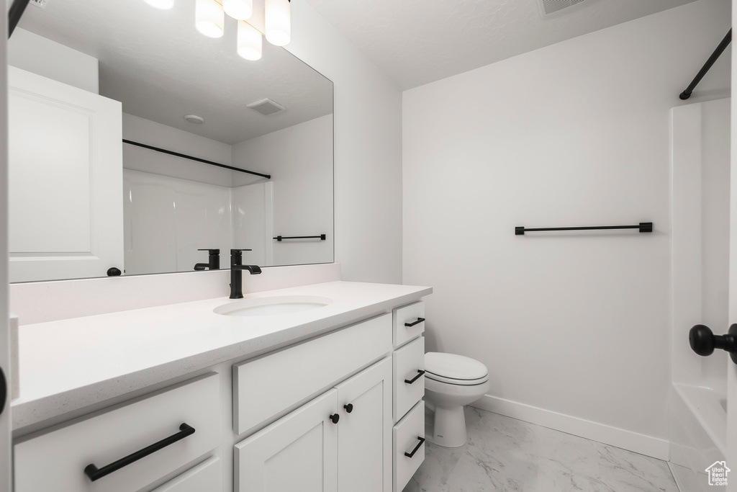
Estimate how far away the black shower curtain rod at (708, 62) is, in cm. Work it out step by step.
Edges: (731, 34), (681, 99)
Real span ≈ 35.1 cm
Span in the image = √((731 - 681)² + (99 - 34)²) = 82 px
Focal length ≈ 310 px
Distance from the camera = focal length × real span / span in the image = 310 × 35.1 / 82 = 132.7 cm
